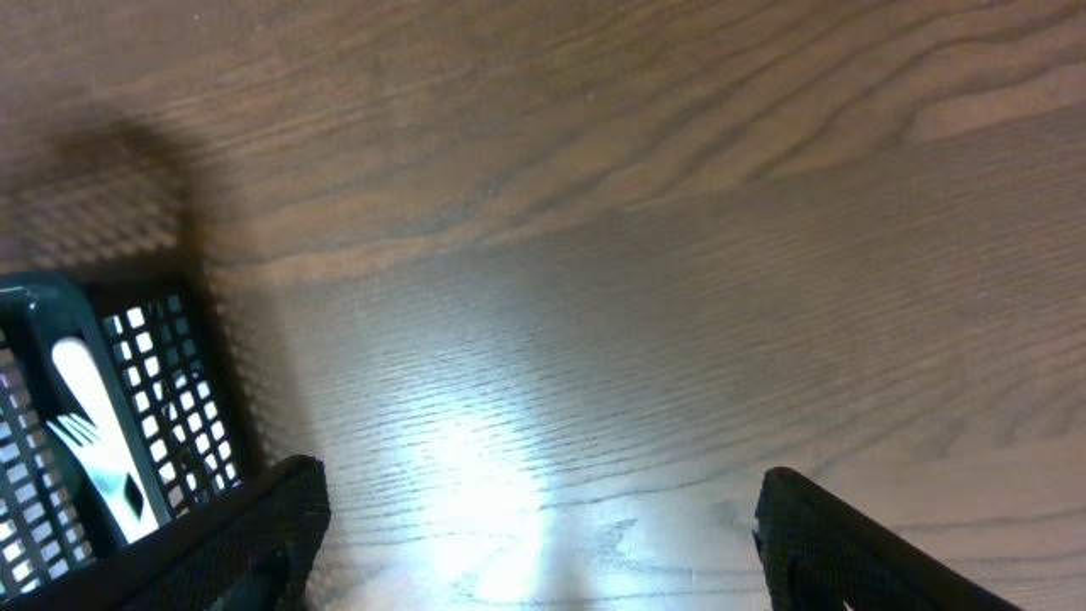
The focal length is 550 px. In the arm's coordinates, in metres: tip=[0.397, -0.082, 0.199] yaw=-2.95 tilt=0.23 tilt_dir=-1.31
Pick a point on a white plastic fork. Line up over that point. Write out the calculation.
White plastic fork: pixel (107, 472)
Where the gripper would land: (547, 291)
Gap right in the picture ≈ -0.261 m
Gap up in the picture ≈ -0.110 m
Picture right, in the arm's axes = (cos(yaw), sin(yaw)) = (cos(-2.95), sin(-2.95)) = (-0.982, -0.190)
Picture up, in the arm's axes = (-sin(yaw), cos(yaw)) = (0.190, -0.982)
Move = gap right × picture right + gap up × picture up = -0.261 × (-0.982, -0.190) + (-0.110) × (0.190, -0.982) = (0.235, 0.158) m
Goal = tip + move = (0.397, -0.082) + (0.235, 0.158) = (0.632, 0.076) m
Distance to move = √(0.235² + 0.158²) = 0.283 m
Already lined up (within 0.02 m)? 0.283 ≥ 0.02, so no
